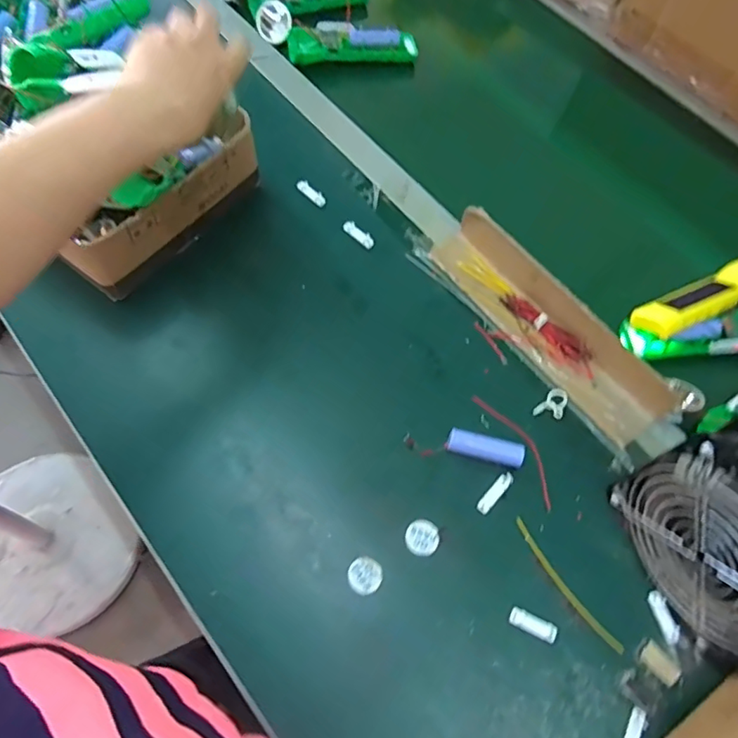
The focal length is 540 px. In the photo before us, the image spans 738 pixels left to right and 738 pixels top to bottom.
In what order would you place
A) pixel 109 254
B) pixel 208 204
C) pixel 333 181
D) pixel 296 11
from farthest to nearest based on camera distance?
pixel 296 11 → pixel 333 181 → pixel 208 204 → pixel 109 254

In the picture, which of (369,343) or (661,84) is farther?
(661,84)

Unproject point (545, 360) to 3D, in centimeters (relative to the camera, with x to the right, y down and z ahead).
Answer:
(17.2, -0.7, 53.6)

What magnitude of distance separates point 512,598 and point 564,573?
52 millimetres

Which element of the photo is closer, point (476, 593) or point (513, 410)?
point (476, 593)

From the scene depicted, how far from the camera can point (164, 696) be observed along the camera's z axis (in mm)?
298

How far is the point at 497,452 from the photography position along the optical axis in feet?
1.56

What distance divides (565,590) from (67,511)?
105.5 centimetres

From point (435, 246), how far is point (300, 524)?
328mm

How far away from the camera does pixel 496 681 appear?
1.314 ft

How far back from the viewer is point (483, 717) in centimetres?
38.9

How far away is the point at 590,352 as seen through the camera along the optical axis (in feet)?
1.72

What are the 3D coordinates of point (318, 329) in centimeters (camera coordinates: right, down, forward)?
(-5.1, -3.8, 54.8)

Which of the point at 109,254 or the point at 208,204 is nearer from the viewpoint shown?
the point at 109,254

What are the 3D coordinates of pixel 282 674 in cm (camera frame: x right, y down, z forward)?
(-6.6, 23.3, 39.6)

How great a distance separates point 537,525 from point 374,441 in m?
0.16

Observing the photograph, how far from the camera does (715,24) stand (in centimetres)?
72.4

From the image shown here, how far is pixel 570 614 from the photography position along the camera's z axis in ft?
1.40

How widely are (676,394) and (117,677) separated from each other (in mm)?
500

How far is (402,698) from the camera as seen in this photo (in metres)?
0.40

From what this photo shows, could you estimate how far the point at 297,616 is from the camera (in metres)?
0.41

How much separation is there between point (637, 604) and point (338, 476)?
0.882ft

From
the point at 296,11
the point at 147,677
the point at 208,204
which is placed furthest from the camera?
the point at 296,11
